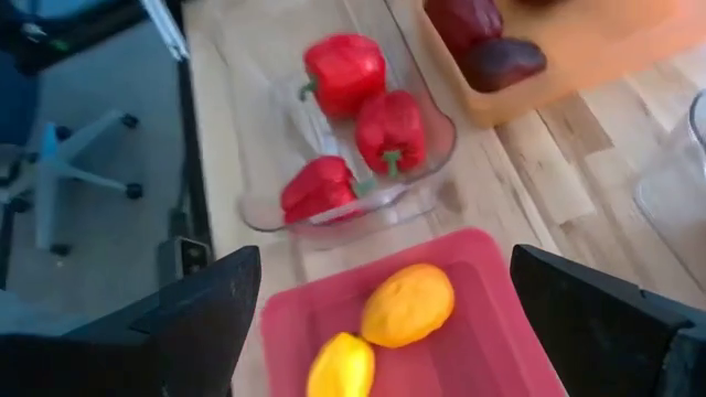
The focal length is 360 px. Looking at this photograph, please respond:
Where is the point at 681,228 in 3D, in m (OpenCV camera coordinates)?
(0.260, 0.023, 0.288)

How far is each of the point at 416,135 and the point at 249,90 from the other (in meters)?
0.245

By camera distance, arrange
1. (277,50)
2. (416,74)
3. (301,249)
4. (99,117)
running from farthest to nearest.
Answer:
1. (99,117)
2. (277,50)
3. (416,74)
4. (301,249)

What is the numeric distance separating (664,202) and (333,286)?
292 mm

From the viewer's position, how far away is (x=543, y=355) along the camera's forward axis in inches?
10.78

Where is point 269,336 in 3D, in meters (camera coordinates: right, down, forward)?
(-0.081, 0.123, 0.322)

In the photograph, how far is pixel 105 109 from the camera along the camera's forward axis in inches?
67.06

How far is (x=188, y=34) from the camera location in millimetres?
521

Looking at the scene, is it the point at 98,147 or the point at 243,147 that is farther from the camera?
the point at 98,147

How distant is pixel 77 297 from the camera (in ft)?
4.595

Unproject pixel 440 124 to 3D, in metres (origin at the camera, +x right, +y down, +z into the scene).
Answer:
(0.083, -0.078, 0.371)

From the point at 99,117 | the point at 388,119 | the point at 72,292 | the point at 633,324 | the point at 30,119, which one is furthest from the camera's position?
the point at 99,117

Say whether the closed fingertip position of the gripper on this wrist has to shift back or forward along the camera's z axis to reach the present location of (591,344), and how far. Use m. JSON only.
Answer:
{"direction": "back", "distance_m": 0.033}

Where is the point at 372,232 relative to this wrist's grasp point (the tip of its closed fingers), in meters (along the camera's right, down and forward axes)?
(0.001, 0.013, 0.239)

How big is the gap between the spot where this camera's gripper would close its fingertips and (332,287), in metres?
0.234

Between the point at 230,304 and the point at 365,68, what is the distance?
29.3 centimetres

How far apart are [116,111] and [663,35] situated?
6.489 ft

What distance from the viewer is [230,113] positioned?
447 mm

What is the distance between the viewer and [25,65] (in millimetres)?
567

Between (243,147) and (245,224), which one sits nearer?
(245,224)

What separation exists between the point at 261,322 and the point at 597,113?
1.221ft

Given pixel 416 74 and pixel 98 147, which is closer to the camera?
pixel 416 74

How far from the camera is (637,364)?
66 millimetres

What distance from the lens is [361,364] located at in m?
0.276

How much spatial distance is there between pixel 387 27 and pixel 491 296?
328 mm

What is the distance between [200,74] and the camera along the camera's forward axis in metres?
0.485

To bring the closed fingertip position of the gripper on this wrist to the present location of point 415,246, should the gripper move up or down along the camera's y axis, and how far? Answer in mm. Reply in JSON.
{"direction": "down", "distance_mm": 24}
